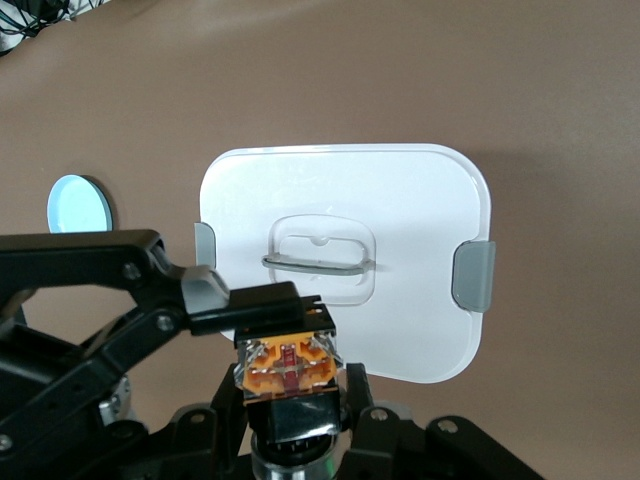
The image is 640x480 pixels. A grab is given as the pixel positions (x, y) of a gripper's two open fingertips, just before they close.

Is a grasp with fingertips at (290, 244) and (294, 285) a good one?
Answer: Yes

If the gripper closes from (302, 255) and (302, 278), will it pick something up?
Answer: Yes

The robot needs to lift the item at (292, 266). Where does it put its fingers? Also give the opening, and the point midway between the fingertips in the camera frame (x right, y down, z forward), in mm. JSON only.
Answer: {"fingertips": [[311, 281], [312, 254]], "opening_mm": 30, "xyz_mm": [-11, 29, 417]}

